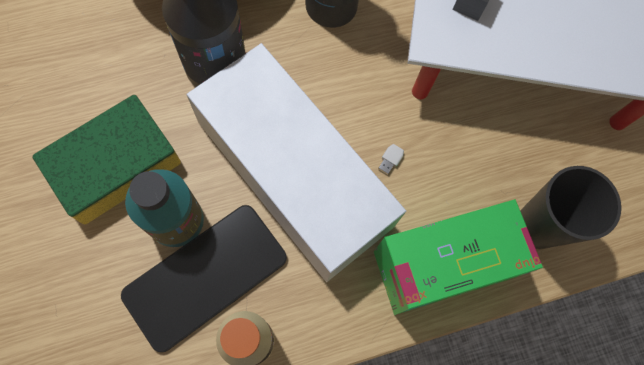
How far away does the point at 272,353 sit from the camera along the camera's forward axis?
0.54m

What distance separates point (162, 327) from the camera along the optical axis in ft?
1.76

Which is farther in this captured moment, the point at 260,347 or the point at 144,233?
the point at 144,233

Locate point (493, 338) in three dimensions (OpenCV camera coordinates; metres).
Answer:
(0.393, 0.358, 1.309)

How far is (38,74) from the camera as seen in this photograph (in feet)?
2.02

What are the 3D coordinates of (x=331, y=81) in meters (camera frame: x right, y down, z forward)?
(0.010, -0.110, 0.627)

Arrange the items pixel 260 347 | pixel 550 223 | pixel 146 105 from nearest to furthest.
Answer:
1. pixel 260 347
2. pixel 550 223
3. pixel 146 105

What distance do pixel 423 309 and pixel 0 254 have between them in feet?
1.37

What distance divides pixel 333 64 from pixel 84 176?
11.15 inches

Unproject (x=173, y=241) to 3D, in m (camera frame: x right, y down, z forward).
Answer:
(-0.140, 0.056, 0.540)

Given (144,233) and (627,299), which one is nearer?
(144,233)

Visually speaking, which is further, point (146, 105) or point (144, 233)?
point (146, 105)

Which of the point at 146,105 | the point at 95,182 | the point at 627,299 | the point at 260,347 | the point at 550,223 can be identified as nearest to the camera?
the point at 260,347

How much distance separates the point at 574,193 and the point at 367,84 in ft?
0.79

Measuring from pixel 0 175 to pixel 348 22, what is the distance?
0.40m

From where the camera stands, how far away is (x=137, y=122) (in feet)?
1.84

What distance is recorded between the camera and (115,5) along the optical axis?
2.107ft

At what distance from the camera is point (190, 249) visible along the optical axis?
1.835ft

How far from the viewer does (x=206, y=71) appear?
56.9 cm

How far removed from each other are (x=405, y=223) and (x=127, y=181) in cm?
27.7

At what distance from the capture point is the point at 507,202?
0.51m

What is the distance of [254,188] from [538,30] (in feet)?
1.05

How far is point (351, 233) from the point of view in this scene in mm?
507
